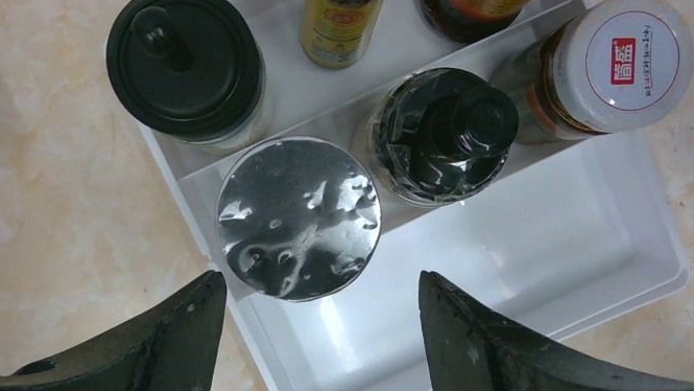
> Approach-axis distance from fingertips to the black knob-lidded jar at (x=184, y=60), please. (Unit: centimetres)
Approximately 7.8 centimetres.
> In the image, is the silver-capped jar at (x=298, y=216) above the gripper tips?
Yes.
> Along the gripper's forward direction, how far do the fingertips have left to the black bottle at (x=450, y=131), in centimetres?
Roughly 5.2 centimetres.
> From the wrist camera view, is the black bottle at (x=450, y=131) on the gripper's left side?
no
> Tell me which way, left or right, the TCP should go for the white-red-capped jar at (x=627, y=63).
Looks like right.
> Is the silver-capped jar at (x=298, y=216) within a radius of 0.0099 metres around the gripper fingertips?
no
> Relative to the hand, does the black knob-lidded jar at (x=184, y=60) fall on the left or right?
I'm going with left.
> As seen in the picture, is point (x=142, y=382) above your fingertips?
No.
